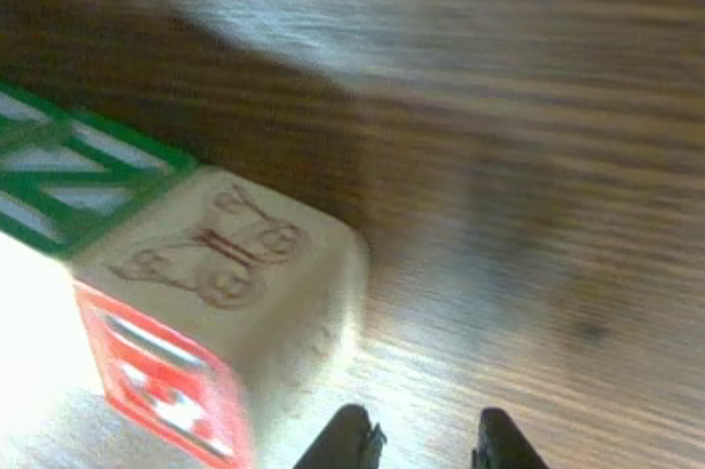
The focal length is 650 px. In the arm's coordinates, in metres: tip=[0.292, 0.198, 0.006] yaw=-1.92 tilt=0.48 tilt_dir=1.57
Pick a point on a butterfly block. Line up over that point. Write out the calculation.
Butterfly block: at (221, 281)
Where the gripper would land: (461, 363)
Offset right in the picture: about -0.028 m
Offset up in the picture: about 0.023 m
Picture right, in the arm's axes = (cos(yaw), sin(yaw)) = (cos(-1.92), sin(-1.92)) = (-0.342, -0.940)
Picture up, in the arm's axes = (-sin(yaw), cos(yaw)) = (0.940, -0.342)
Move = offset right * picture right + offset up * picture up = -0.028 * (-0.342, -0.940) + 0.023 * (0.940, -0.342) = (0.031, 0.018) m
Goal = tip + move = (0.292, 0.198) + (0.031, 0.018) = (0.323, 0.216) m
Length of the move = sqrt(0.031^2 + 0.018^2) = 0.036 m
Lined up already (within 0.02 m)? 0.036 >= 0.02, so no
